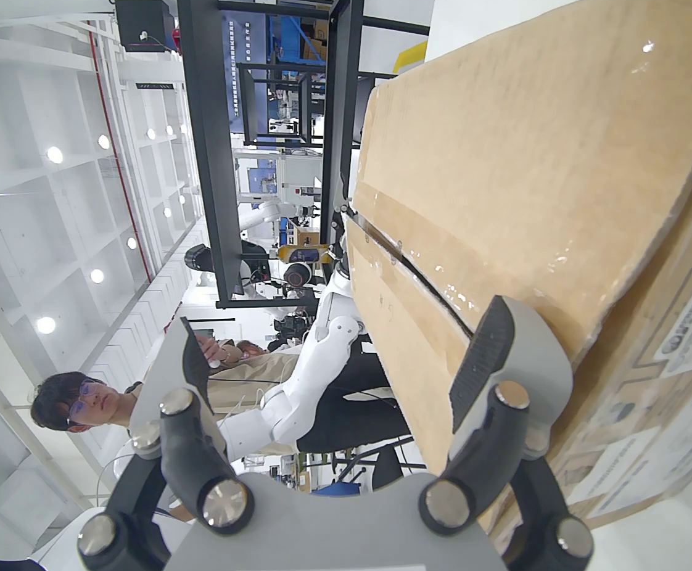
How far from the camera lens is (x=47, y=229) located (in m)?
3.462

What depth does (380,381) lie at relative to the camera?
1021mm

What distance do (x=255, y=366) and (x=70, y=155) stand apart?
15.982 ft

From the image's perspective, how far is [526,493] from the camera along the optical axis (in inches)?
2.69

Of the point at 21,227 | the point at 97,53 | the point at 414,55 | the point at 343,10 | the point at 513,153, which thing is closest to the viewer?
the point at 513,153

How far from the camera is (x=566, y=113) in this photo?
0.283 feet

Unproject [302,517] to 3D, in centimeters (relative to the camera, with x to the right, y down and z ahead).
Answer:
(-0.8, 4.2, 5.3)

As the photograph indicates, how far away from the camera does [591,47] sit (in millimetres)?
80

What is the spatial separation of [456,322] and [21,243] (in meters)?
4.753

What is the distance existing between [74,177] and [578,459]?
5510 mm

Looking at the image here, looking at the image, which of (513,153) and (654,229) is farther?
(513,153)

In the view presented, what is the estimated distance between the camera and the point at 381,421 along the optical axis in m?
0.944

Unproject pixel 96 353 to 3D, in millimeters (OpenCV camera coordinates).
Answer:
(-3407, 946, 3952)

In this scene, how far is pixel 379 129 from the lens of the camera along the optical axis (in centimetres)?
27.2

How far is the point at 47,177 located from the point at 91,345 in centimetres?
225.1

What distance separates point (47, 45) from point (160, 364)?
561.5 cm

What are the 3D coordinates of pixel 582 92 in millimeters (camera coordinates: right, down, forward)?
(69, -56, 81)

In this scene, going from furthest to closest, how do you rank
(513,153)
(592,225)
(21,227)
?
(21,227) → (513,153) → (592,225)

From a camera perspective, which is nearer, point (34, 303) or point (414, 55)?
point (414, 55)

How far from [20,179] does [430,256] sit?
15.893 ft

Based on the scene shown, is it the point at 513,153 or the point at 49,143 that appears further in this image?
the point at 49,143

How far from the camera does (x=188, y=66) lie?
1.933 ft

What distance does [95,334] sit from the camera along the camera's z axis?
413.8cm
